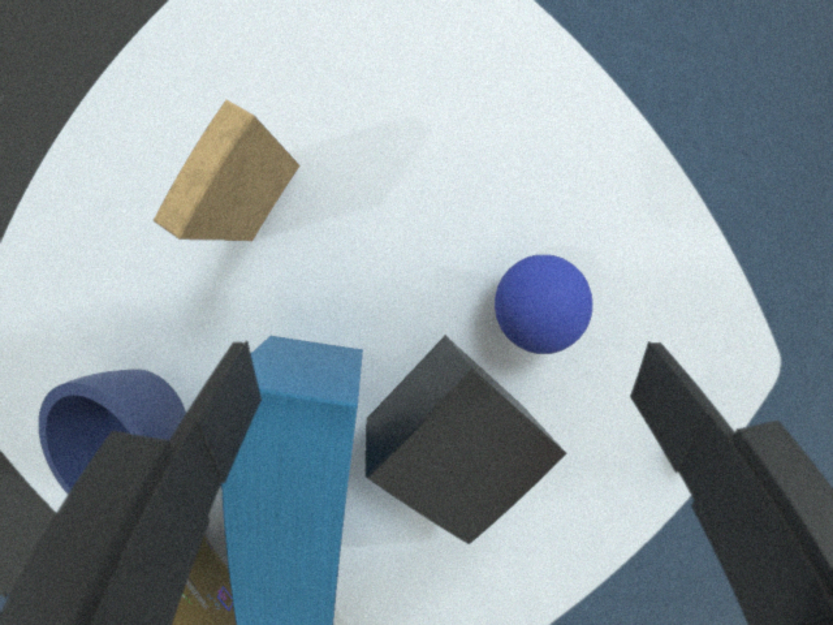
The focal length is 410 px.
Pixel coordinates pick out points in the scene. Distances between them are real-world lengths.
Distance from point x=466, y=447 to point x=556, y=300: 59mm
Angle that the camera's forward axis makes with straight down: 11°
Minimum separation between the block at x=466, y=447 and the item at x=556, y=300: 16mm
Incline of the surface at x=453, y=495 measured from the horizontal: 0°
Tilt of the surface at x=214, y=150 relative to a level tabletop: 0°
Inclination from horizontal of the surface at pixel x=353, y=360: 90°
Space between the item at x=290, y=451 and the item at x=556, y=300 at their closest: 55mm
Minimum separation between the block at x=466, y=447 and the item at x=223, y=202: 87mm
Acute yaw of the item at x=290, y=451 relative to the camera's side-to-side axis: 81°
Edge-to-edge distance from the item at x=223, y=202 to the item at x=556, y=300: 93mm
